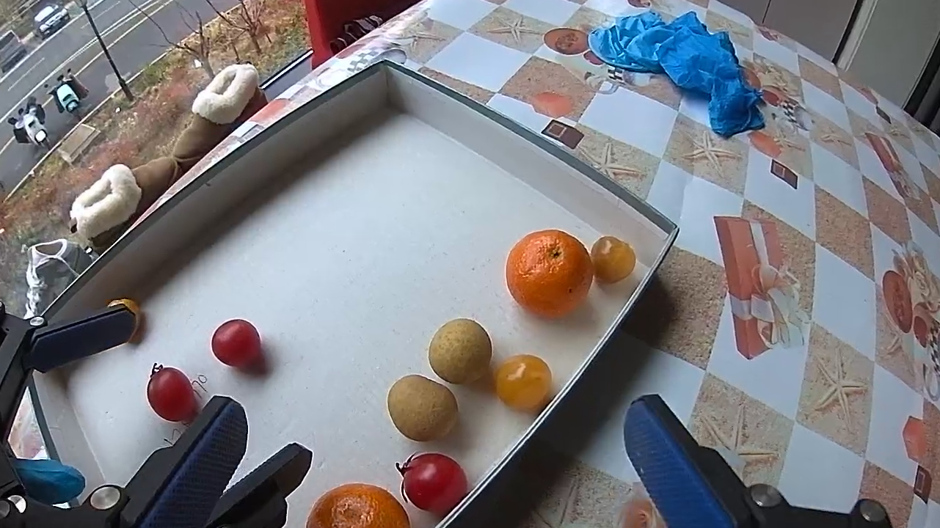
Operator: If a cursor that belongs on the round brownish-yellow fruit at (459, 348) sat on the red ball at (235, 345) instead, which way would it be off, right or left?
Robot: Left.
Operator: With x set to the red ball's center column, would img[:, :x] contain the round brownish-yellow fruit at (459, 348)'s center?
Robot: No.
Operator: Which direction, right or left, would you tug the small red fruit at (170, 391) to get it farther from the middle of the image?
Robot: Left.
